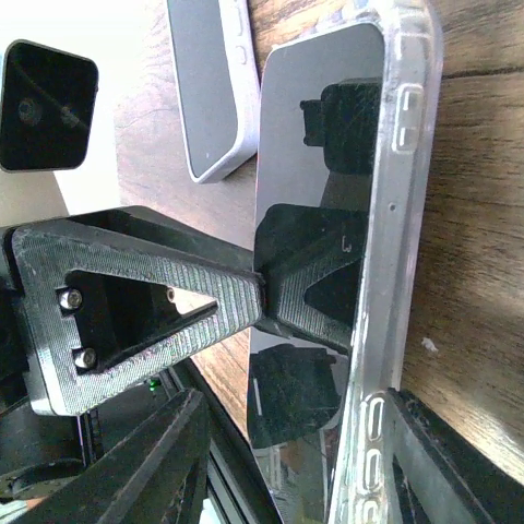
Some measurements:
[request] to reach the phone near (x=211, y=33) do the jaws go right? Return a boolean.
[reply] false
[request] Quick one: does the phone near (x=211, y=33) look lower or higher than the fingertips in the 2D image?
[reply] higher
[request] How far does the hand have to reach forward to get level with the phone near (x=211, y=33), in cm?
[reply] approx. 13.6 cm
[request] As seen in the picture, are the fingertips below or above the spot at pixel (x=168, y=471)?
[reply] above
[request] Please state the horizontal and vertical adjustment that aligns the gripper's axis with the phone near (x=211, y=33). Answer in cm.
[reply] left 3.7 cm, then up 8.4 cm
